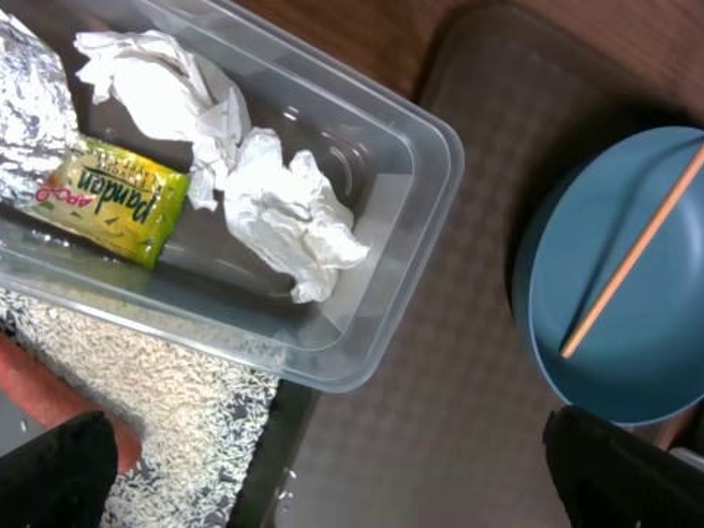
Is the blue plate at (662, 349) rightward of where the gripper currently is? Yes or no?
Yes
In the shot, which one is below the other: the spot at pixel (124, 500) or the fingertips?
The spot at pixel (124, 500)
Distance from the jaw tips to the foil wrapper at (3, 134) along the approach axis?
17.3 centimeters
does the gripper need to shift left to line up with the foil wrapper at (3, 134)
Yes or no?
Yes
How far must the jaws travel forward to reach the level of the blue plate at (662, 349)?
23.0 centimeters
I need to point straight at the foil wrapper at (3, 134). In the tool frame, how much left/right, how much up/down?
Left 16.4 centimeters and up 2.6 centimeters
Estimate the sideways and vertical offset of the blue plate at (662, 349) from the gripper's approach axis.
Right 26.0 centimeters and down 14.8 centimeters
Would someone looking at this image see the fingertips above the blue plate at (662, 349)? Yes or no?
No
